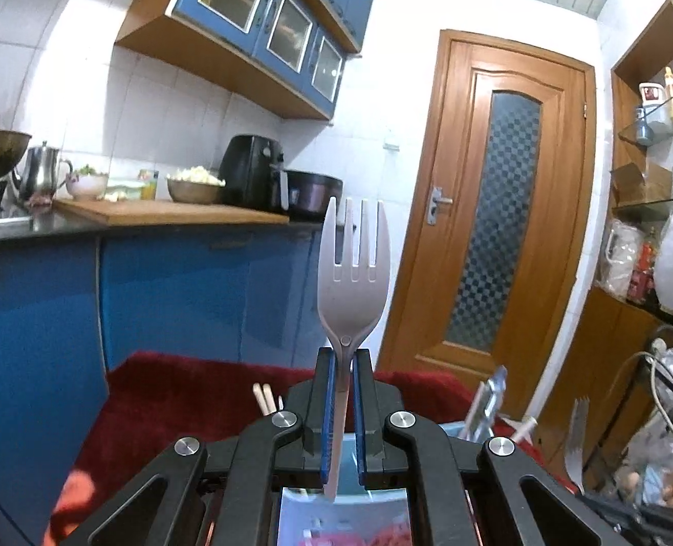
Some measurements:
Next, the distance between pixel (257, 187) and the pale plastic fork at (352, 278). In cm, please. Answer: 107.8cm.
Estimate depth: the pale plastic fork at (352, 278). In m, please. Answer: 0.120m.
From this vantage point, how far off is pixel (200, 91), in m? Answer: 1.045m.
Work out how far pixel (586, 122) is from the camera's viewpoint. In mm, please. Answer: 1051mm.
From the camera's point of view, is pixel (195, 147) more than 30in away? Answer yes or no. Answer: Yes.
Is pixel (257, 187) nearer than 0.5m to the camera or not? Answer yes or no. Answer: No.
